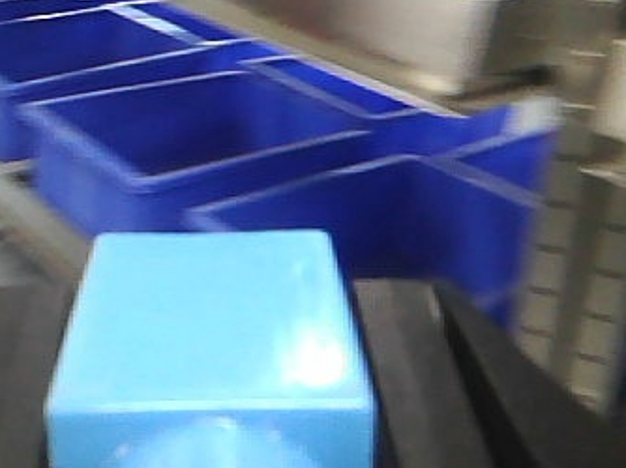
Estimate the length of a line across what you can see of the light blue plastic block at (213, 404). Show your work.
Physical size ≈ 3.1 cm
Opposite edges: (45, 407), (379, 403)
Size in pixels = √((379 − 45)² + (407 − 403)²) = 334 px
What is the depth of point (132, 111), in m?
1.578
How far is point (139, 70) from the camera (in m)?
1.689
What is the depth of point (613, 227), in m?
0.812
